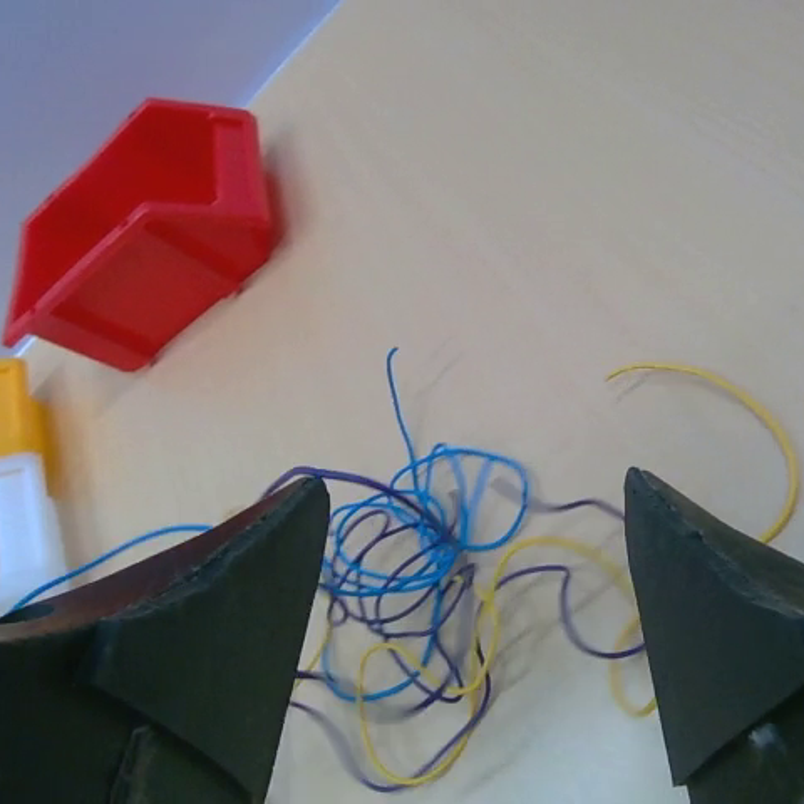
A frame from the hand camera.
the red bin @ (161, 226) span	19.1 cm.
